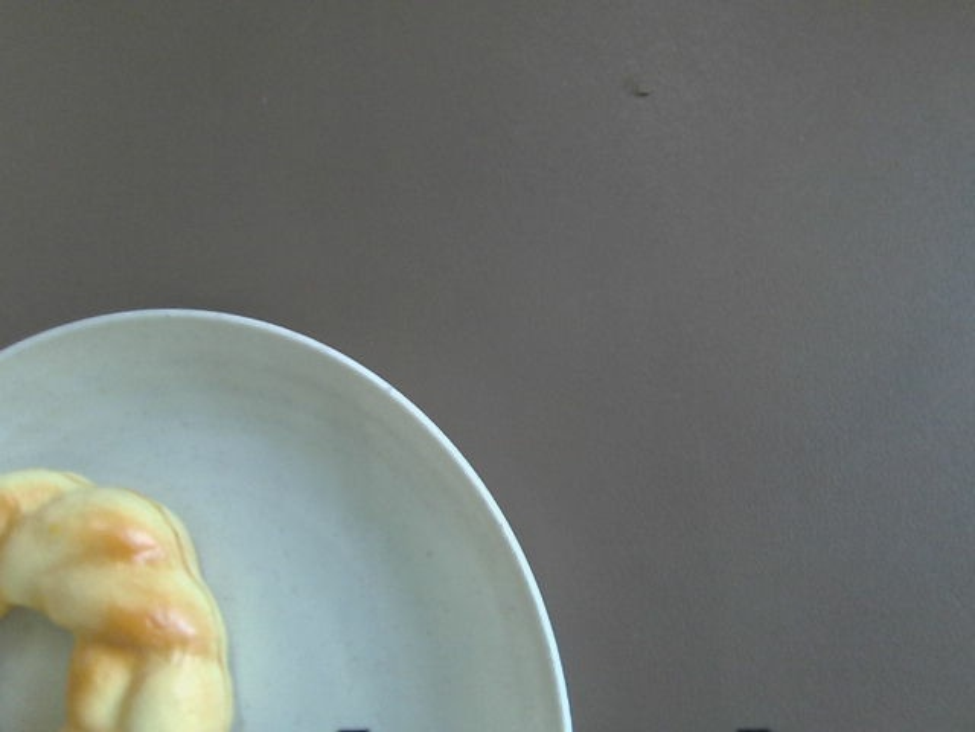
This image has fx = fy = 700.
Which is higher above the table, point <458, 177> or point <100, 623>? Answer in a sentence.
Point <100, 623> is higher.

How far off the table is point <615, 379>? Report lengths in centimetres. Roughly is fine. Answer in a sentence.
Its height is 0 centimetres.

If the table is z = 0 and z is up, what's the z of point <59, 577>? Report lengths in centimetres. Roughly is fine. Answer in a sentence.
Its height is 3 centimetres.

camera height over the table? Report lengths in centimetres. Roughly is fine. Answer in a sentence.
It's 19 centimetres up.

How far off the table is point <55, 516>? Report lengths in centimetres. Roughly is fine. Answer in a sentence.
It's 3 centimetres up.

